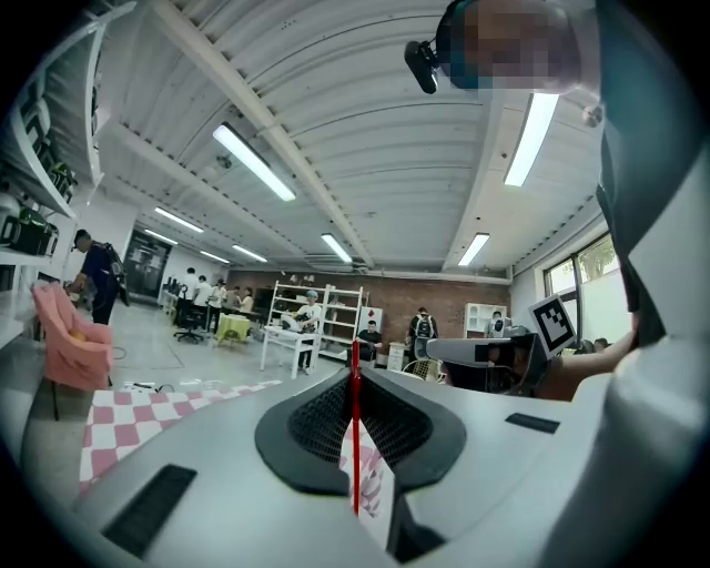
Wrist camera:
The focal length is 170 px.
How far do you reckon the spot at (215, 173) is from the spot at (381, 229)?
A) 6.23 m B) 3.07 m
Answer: B
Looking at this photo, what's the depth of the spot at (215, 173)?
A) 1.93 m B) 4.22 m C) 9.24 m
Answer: A
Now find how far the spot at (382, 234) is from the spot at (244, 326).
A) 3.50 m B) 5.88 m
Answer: A
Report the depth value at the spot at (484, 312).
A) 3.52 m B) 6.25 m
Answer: A
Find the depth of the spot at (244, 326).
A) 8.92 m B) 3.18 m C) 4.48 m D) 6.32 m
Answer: B
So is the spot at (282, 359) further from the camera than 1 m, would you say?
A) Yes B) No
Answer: A
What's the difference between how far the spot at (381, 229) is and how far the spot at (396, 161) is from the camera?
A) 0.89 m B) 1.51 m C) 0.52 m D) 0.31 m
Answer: B
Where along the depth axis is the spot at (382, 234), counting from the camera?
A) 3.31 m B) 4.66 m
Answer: A
